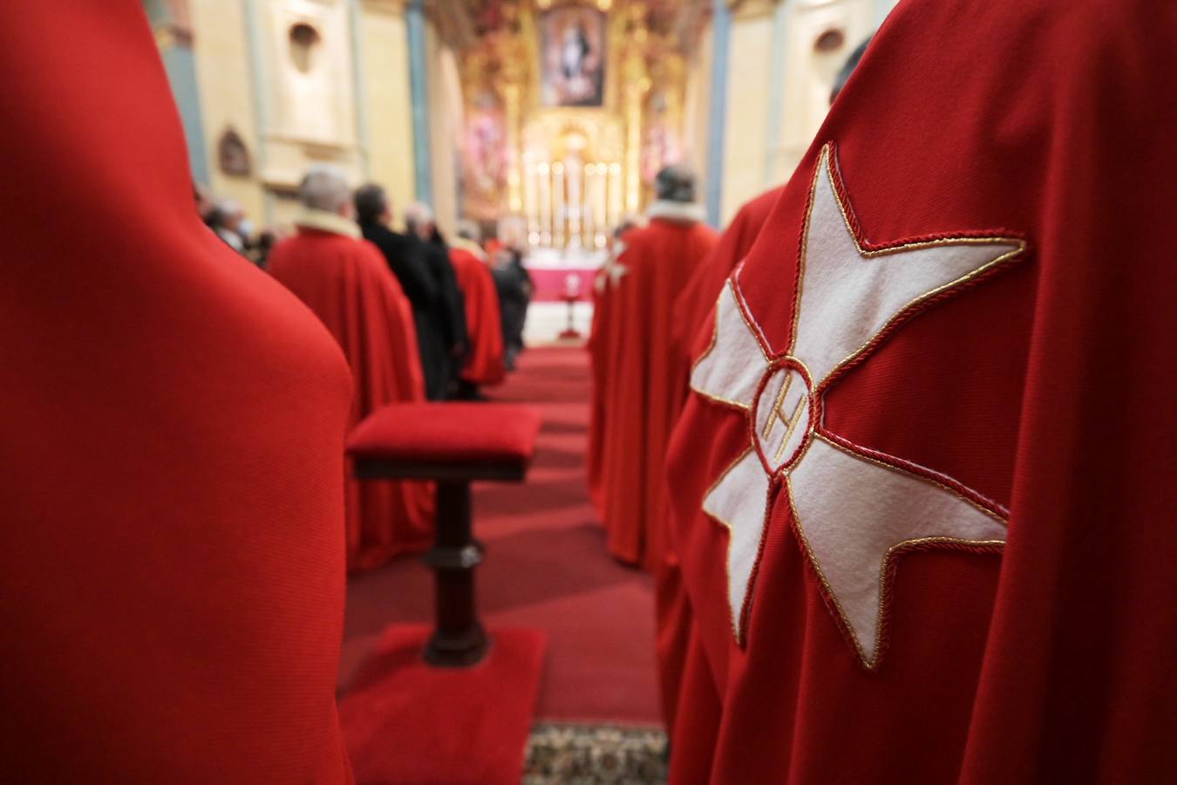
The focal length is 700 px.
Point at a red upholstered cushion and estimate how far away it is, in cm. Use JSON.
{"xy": [446, 433], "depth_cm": 174.9}
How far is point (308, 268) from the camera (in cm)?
246.9
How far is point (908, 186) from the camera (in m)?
0.844
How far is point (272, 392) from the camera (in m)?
0.824
